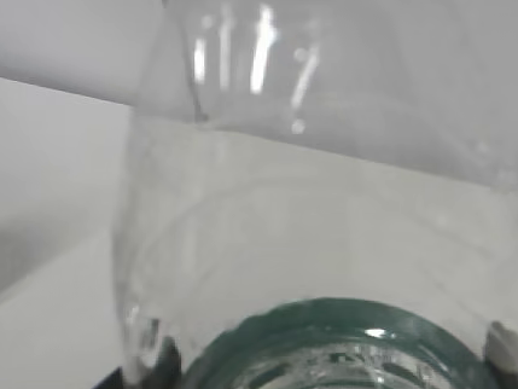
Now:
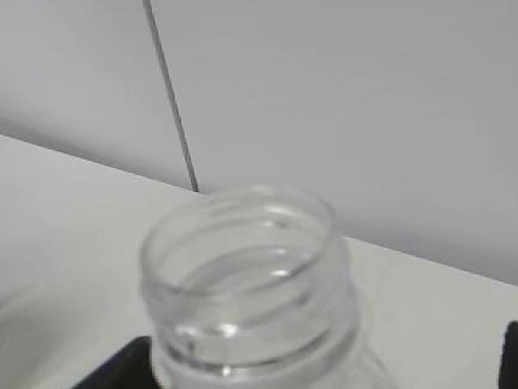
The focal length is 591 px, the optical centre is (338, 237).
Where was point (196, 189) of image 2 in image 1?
[196, 121]
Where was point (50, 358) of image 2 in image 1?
[30, 272]
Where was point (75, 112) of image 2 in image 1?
[71, 46]
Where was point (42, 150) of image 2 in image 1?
[39, 90]
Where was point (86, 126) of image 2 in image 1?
[83, 60]
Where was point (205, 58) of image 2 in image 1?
out of view
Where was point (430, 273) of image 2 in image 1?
[445, 187]
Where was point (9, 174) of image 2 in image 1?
[3, 112]
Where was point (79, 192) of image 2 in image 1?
[73, 125]
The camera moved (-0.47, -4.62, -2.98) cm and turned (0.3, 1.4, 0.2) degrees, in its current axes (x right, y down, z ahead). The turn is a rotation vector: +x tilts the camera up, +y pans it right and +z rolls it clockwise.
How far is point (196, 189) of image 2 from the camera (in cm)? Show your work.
In image 1: (196, 121)
Lens distortion: small
Without the rotation = (196, 121) rotated by (-0.3, -1.4, -0.2) degrees = (180, 124)
Parallax in y = 124 - 189 = -65 px
Pixels from centre = 124 - 237 = -113 px
Depth = (focal length * move down - pixels from centre * move ahead) / parallax = (591 * (-4.62) - (-113) * (-2.98)) / (-65) = (-2730.42 - 336.74) / (-65) = -3067.16 / (-65) = 47.2 cm
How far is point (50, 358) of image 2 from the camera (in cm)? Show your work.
In image 1: (30, 272)
Lens distortion: small
Without the rotation = (30, 272) rotated by (-0.3, -1.4, -0.2) degrees = (11, 277)
Parallax in y = 277 - 358 = -81 px
Pixels from centre = 277 - 237 = 40 px
Depth = (focal length * move down - pixels from centre * move ahead) / parallax = (591 * (-4.62) - 40 * (-2.98)) / (-81) = (-2730.42 - (-119.2)) / (-81) = -2611.22 / (-81) = 32.2 cm
